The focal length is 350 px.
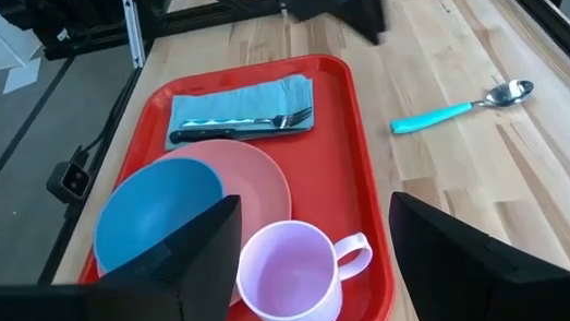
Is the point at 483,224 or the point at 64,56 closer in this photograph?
the point at 483,224

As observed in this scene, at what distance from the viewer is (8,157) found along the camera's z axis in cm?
204.5

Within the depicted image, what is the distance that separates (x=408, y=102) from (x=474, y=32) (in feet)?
0.656

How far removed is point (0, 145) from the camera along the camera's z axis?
2.131 metres

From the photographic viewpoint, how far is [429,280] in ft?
0.266

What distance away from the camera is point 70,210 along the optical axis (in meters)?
0.504

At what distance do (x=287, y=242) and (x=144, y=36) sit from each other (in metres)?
0.623

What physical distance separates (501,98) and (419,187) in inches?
7.25

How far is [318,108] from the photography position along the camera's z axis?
1.765ft

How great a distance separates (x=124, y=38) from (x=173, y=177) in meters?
0.529

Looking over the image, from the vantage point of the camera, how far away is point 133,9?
0.704 meters

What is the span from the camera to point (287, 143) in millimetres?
506

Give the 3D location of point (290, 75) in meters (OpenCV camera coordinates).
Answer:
(0.009, -0.146, 0.606)

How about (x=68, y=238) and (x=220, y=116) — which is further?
(x=220, y=116)

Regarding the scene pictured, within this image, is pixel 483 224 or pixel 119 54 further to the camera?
pixel 119 54

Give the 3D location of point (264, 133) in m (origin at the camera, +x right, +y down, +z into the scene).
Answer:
(-0.030, -0.039, 0.514)

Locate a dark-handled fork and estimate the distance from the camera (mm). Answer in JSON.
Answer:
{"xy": [237, 123], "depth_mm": 538}

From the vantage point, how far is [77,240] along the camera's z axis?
47.2cm
